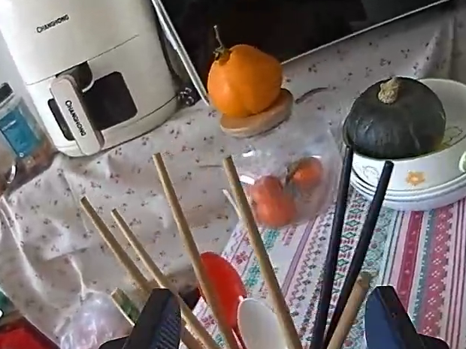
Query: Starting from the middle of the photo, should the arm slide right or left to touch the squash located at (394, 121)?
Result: Right.
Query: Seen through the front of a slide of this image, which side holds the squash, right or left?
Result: Right.
